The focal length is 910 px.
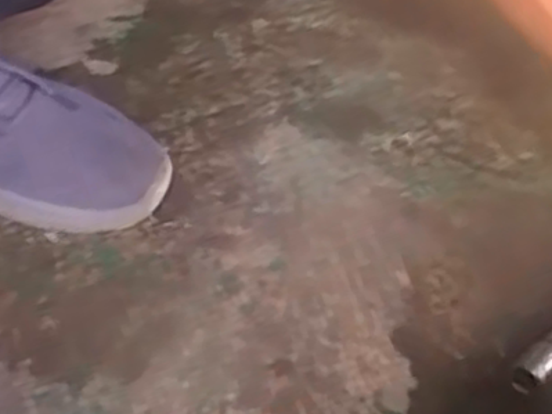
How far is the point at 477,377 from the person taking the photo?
1.711 feet

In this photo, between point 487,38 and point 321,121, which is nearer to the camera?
point 321,121

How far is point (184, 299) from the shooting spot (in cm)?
54.6

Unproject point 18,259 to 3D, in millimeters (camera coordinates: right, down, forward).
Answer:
(-157, 32, 555)

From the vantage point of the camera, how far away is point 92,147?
56.9 centimetres

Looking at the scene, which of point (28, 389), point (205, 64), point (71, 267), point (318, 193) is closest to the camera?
point (28, 389)

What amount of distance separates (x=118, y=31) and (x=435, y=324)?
34.4 centimetres

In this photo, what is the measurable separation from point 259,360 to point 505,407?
0.140 metres

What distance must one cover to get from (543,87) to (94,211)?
37.1cm

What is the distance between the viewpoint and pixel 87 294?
54.3 cm

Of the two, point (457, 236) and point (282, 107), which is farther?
point (282, 107)

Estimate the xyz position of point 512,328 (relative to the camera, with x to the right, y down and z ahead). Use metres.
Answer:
(0.142, 0.073, 0.544)

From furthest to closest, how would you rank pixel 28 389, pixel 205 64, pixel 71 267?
pixel 205 64 → pixel 71 267 → pixel 28 389

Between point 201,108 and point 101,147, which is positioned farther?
point 201,108

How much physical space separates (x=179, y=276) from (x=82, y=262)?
5.9 cm

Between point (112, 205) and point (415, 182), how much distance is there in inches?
8.21

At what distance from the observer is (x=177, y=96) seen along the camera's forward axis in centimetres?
66.4

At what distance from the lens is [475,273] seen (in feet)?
1.878

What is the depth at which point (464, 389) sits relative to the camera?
20.32 inches

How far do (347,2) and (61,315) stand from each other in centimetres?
38.1

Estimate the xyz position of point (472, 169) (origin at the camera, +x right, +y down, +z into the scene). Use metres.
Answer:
(0.139, -0.027, 0.640)

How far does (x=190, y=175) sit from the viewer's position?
23.99 inches

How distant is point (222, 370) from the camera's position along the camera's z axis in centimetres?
51.3
